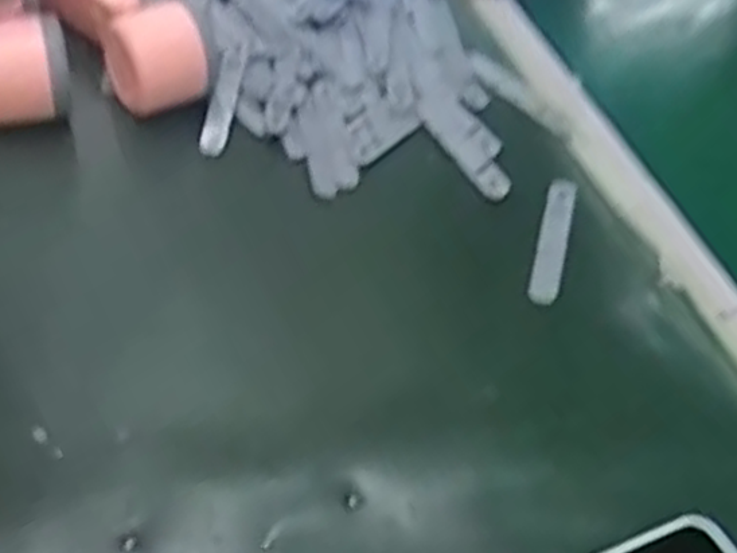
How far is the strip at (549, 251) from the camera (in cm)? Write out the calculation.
Opposite edges: (566, 179), (540, 306)
Physical size ≈ 7.5 cm
Apparent size = sqrt((566 - 540)^2 + (306 - 179)^2) = 130 px
Focal length ≈ 980 px
Distance = focal length * physical size / apparent size = 980 * 7.5 / 130 = 56.5 cm
